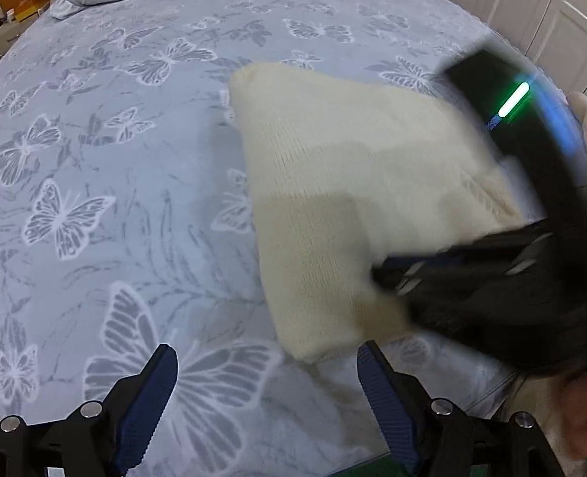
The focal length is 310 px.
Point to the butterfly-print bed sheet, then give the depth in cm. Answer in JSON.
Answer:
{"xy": [75, 219], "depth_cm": 25.3}

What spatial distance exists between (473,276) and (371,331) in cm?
9.5

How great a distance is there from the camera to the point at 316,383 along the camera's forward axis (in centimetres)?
20.8

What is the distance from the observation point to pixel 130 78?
15.06 inches

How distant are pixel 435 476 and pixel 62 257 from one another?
1.025 feet

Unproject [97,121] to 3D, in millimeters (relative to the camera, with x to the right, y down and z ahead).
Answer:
(-252, -162, 327)

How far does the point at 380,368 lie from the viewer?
9.2 centimetres

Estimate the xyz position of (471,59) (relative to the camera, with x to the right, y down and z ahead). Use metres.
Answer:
(0.058, -0.058, 0.075)

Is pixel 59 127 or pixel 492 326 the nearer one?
pixel 492 326

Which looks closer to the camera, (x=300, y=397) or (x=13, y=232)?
(x=300, y=397)

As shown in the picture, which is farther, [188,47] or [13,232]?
[188,47]

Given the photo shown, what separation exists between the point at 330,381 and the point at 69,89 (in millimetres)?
559

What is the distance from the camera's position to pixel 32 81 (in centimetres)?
39.8

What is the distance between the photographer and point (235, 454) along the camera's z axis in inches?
6.99

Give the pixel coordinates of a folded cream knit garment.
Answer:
[336,197]

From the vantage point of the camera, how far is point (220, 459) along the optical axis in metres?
0.174

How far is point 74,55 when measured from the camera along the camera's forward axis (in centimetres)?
44.1

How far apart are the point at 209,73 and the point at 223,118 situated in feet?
0.384

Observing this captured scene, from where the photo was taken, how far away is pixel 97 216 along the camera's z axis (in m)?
0.257
